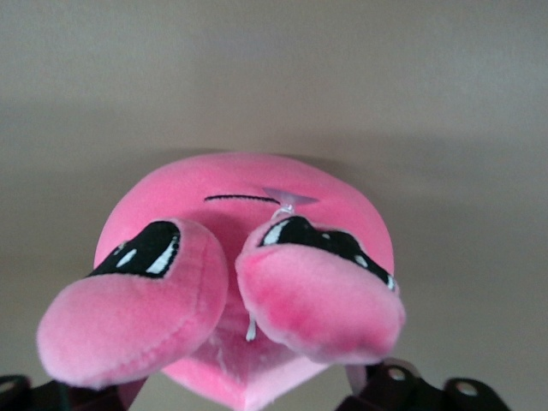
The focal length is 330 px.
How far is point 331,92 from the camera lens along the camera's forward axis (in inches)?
9.58

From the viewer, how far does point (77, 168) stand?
0.860ft

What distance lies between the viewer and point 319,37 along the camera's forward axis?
231mm

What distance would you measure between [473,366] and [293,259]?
313 mm

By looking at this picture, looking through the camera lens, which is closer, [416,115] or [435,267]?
[416,115]

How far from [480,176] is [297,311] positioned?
22.5cm

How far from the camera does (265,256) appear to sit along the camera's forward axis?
12.9 cm

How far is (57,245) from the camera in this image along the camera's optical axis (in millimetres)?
286

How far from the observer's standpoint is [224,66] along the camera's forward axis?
9.34 inches

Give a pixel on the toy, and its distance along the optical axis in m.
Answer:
(248, 257), 0.133 m

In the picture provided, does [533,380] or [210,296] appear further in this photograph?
[533,380]

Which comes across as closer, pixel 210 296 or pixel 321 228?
pixel 210 296

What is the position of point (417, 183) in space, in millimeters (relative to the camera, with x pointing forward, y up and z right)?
(267, 19, 114)

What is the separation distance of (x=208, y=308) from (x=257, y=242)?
3.3cm

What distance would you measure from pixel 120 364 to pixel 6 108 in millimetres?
246

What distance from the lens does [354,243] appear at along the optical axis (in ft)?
0.499

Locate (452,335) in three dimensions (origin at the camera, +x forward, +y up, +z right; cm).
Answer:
(31.8, -12.4, 17.1)

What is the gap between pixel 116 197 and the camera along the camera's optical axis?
27.1cm
